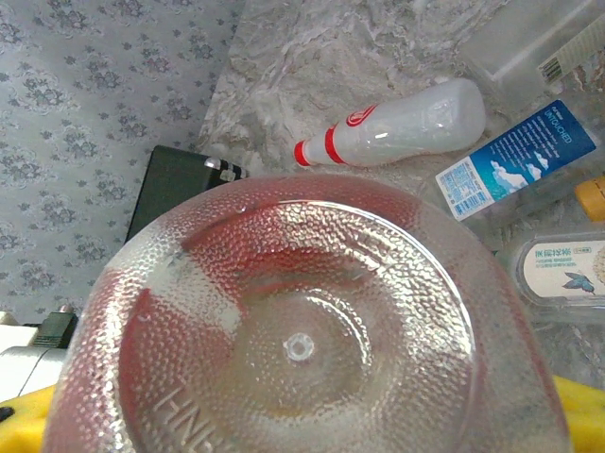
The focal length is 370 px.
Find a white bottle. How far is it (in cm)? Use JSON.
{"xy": [441, 118], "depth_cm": 28.0}
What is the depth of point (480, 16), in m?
0.334
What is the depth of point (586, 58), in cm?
26.9
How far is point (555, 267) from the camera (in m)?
0.210
